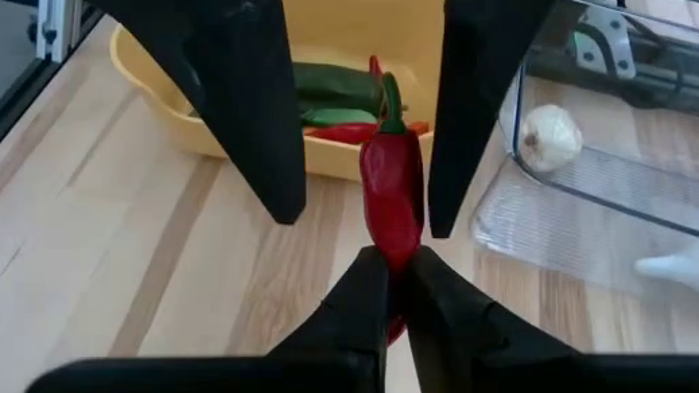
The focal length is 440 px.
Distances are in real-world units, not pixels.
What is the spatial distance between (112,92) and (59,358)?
18.6cm

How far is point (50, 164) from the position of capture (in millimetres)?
283

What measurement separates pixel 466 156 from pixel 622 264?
0.268 m

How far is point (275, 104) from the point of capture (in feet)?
0.329

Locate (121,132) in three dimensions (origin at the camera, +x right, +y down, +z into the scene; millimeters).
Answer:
(-157, -44, 302)

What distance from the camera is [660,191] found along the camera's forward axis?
33.0 cm

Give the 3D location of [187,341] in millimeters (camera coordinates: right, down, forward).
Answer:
(-88, 79, 238)

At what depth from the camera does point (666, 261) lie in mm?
279

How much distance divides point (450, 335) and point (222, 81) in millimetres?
63

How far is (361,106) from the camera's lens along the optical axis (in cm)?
30.0

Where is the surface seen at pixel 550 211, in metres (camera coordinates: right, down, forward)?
(0.142, 0.011, 0.309)

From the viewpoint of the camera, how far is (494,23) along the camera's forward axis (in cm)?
6.8

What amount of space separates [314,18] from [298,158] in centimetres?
26.0

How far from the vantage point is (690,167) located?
1.136ft

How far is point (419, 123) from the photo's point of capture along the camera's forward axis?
0.322 meters

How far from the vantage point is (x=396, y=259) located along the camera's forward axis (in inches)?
3.81

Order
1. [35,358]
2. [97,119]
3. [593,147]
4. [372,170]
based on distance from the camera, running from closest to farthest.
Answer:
[372,170], [35,358], [97,119], [593,147]

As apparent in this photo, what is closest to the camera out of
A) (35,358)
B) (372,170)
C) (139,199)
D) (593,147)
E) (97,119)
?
(372,170)

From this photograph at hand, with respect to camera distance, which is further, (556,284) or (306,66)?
(306,66)

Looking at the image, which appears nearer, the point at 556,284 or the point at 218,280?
the point at 218,280

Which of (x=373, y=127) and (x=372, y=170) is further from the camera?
(x=373, y=127)

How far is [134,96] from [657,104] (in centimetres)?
43.1

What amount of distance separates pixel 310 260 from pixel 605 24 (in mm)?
318
